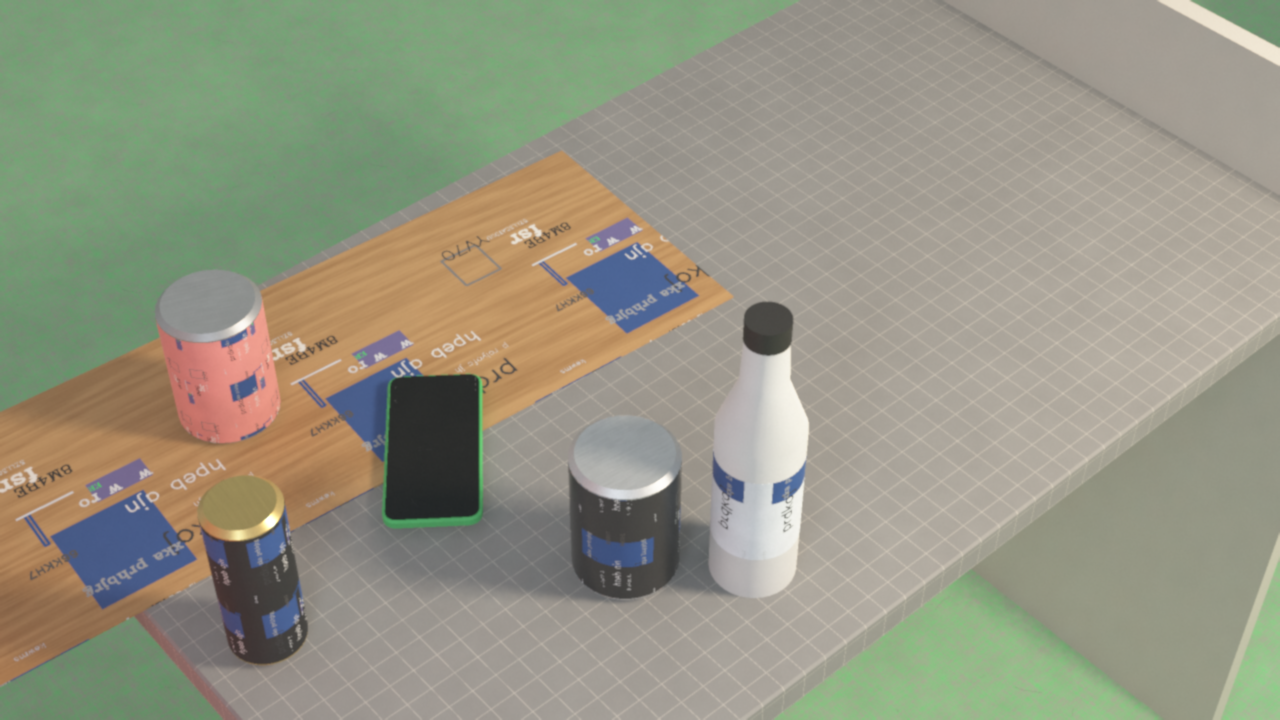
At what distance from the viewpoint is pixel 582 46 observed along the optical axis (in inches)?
116.07

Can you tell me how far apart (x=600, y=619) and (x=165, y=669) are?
97.3 cm

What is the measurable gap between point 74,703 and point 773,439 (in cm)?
116.4

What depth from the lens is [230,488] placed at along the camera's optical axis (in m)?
1.201

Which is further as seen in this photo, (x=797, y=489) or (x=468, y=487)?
(x=468, y=487)

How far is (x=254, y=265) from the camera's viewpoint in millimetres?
2592

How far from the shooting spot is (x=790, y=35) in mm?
1774

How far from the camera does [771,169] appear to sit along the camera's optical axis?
163.6 centimetres

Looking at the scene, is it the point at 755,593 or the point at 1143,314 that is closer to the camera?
the point at 755,593

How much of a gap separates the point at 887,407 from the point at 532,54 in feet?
5.292

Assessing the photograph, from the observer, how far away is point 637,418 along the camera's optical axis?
1.277 m

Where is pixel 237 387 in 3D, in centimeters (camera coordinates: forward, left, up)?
(136.9, 28.4, -1.9)

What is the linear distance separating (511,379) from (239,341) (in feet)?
0.703

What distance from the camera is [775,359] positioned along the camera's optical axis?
3.854 ft

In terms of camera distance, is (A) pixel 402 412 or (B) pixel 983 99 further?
(B) pixel 983 99

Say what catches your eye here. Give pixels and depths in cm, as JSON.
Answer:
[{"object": "can", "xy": [625, 506], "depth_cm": 123.7}]

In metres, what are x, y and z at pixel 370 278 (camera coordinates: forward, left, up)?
(1.536, 0.213, 0.064)

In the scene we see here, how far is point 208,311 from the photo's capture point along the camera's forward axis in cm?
134.7
